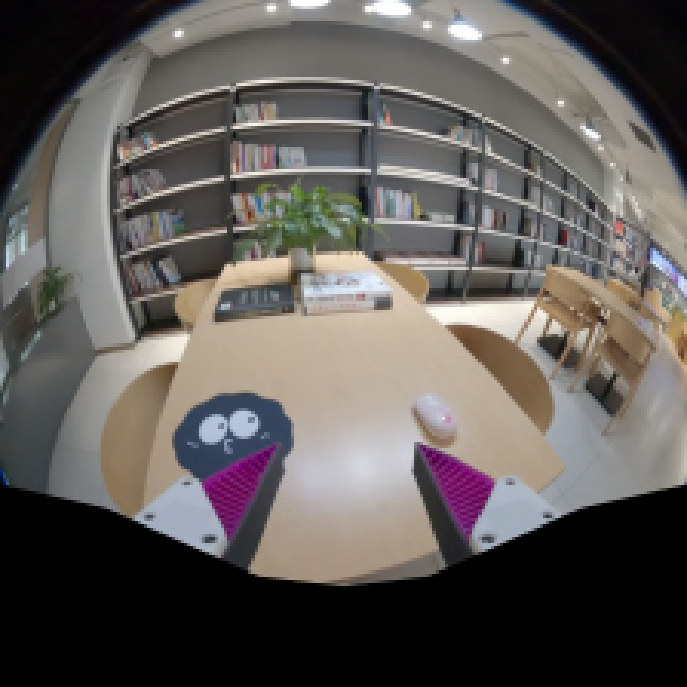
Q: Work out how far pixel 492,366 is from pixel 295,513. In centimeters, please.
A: 69.5 centimeters
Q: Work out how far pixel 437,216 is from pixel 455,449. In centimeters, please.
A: 242.7 centimeters
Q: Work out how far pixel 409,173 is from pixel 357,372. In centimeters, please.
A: 208.0 centimeters
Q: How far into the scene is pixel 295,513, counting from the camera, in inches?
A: 11.9 inches
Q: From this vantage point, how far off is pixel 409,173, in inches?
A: 74.8 inches
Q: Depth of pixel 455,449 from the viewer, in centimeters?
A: 39.3 centimeters
